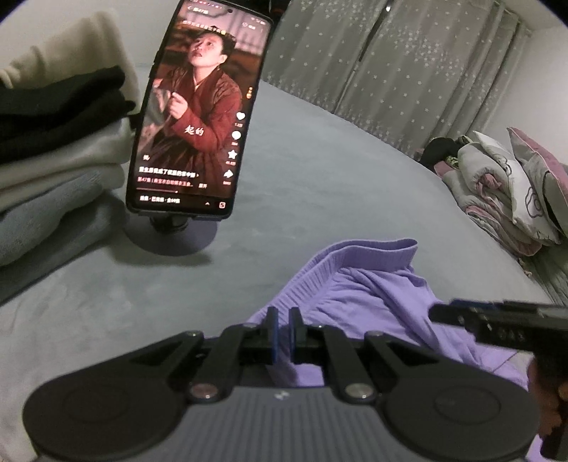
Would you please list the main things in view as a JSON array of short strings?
["smartphone", "round phone stand", "stack of folded fabric items", "lilac garment or cloth", "grey bed surface", "grey curtains", "pillows or cushions", "black gripper"]

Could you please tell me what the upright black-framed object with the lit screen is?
It is a smartphone showing a video.

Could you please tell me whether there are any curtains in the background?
Yes, there are grey curtains in the background.

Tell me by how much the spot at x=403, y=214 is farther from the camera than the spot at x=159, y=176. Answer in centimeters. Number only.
32.3

